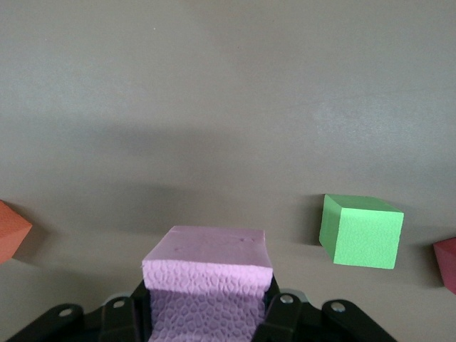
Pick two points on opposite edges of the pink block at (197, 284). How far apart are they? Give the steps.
Real span: about 5.7 cm
Edge pixels: (145, 284), (269, 284)
Span in the image = 269 - 145 = 124 px
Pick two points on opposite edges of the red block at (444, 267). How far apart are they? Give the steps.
Real span: about 5.4 cm
Edge pixels: (444, 240), (444, 285)
Span in the image = 285 - 240 = 45 px
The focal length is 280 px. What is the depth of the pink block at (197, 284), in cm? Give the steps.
Depth = focal length * real span / span in the image = 280 * 5.7 / 124 = 12.9 cm
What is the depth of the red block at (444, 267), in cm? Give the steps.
Depth = focal length * real span / span in the image = 280 * 5.4 / 45 = 33.6 cm
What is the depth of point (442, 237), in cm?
32.5
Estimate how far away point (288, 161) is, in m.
0.33
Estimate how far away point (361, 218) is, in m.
0.27
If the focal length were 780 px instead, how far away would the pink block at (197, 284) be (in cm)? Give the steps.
Depth = focal length * real span / span in the image = 780 * 5.7 / 124 = 35.9 cm
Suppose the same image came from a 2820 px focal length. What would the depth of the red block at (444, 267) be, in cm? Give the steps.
Depth = focal length * real span / span in the image = 2820 * 5.4 / 45 = 338.4 cm
